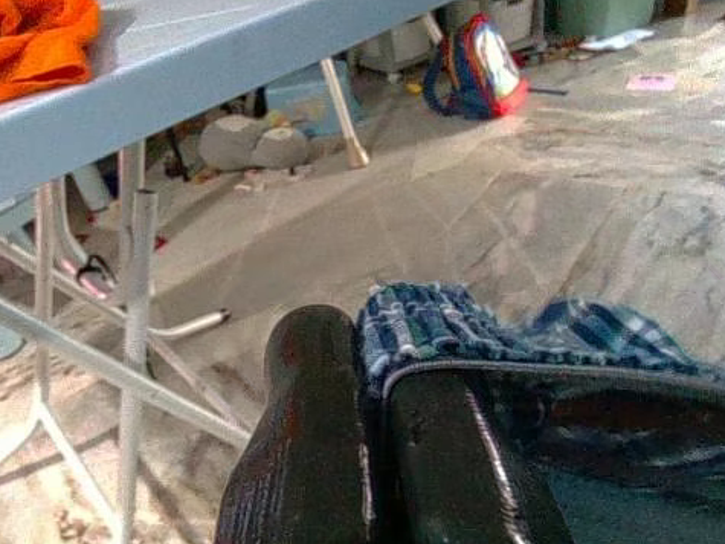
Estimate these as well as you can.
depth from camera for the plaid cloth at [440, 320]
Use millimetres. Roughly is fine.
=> 86 millimeters
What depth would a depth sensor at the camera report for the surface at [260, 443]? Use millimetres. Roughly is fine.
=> 69 millimeters
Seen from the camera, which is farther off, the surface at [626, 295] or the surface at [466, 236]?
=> the surface at [466, 236]
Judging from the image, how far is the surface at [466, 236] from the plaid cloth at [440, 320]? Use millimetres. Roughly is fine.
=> 1387 millimeters
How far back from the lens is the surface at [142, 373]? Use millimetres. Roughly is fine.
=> 700 millimeters
